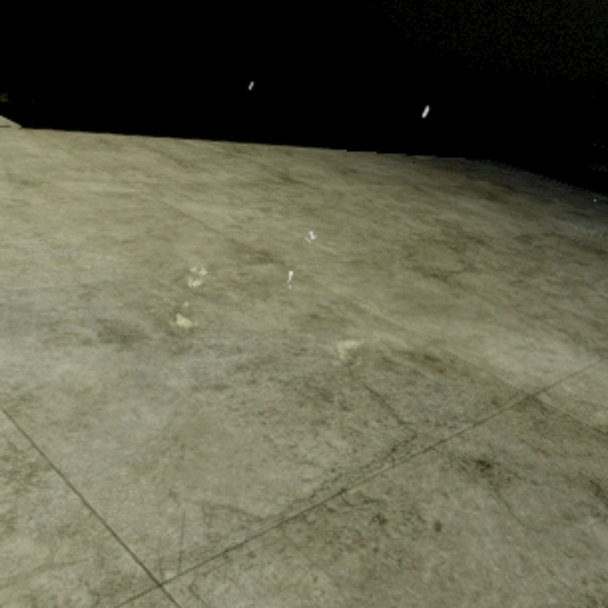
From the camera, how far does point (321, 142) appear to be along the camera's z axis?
12820mm

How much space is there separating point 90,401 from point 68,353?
0.81 feet

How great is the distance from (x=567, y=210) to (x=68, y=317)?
15.1 feet

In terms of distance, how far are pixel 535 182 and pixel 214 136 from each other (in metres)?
5.85

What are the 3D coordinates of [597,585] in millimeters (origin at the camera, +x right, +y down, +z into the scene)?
(579, 558, 1162)

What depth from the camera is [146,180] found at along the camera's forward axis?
12.1 ft

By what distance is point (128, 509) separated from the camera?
125cm

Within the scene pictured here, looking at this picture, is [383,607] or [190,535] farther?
[190,535]

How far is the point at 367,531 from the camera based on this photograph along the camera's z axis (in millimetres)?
1251

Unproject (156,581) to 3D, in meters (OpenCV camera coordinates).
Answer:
(-0.23, 0.46, 1.10)

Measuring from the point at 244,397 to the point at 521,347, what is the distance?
1108 mm

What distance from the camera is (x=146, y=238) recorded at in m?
2.76

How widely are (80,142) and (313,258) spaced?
85.6 inches

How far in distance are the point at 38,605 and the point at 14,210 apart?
211cm

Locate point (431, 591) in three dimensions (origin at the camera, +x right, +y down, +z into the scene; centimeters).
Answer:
(23, 52, 112)

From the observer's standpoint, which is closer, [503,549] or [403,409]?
[503,549]

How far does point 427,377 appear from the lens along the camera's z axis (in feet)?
6.29

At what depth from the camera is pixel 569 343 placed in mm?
2356

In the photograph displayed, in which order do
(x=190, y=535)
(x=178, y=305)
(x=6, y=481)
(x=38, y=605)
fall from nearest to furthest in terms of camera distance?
(x=38, y=605) < (x=190, y=535) < (x=6, y=481) < (x=178, y=305)

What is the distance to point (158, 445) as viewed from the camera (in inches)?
56.9

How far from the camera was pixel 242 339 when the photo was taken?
6.54ft

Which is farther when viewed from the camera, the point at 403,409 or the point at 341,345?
the point at 341,345

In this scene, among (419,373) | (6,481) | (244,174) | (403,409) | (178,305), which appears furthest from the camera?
(244,174)
